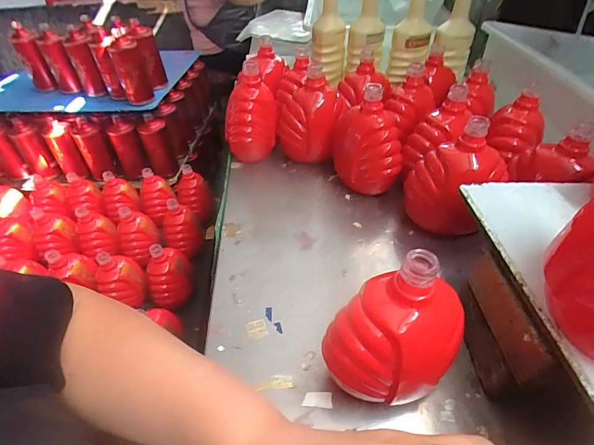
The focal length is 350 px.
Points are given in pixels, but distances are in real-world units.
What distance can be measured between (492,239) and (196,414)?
300mm

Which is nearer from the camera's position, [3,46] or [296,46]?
[296,46]

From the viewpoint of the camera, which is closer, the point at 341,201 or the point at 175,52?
the point at 341,201

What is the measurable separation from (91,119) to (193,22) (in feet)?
1.93

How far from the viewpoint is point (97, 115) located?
3.571ft

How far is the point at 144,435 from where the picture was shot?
247 millimetres

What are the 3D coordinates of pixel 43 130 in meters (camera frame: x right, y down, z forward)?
(-0.754, -0.274, 1.035)

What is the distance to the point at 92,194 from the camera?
1003 millimetres

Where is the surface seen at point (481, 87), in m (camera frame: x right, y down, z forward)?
(0.313, -0.229, 0.591)

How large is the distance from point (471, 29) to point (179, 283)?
33.36 inches

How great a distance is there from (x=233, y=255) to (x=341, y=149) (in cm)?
27.2

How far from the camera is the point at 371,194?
1.898ft

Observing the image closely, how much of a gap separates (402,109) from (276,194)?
0.27 m

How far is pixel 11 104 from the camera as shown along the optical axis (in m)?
1.11

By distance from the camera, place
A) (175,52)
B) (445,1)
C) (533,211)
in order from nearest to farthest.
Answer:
1. (533,211)
2. (445,1)
3. (175,52)

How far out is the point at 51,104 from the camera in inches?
43.57

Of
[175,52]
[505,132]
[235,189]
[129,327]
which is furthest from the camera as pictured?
[175,52]

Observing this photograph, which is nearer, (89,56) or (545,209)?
(545,209)

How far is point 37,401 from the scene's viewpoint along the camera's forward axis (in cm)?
22.0

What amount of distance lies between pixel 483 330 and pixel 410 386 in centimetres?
9.8

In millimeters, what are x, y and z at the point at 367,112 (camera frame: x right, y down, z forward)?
(106, -165, 521)

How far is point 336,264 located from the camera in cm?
48.9

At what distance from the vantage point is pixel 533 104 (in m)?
0.52
